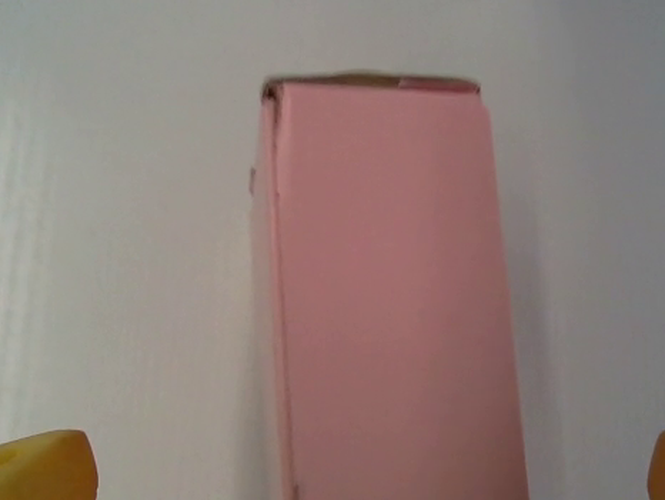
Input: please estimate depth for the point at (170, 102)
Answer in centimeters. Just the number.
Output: 19.2
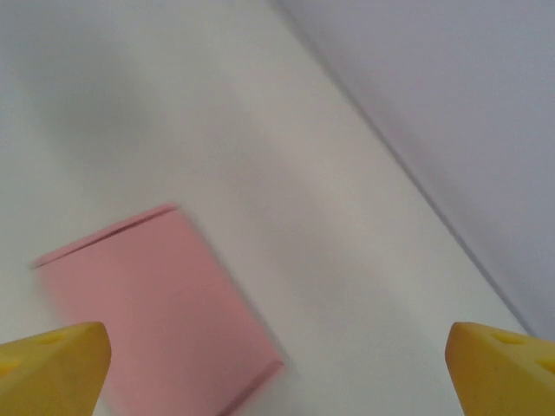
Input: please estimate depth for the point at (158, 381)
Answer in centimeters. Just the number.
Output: 24.1
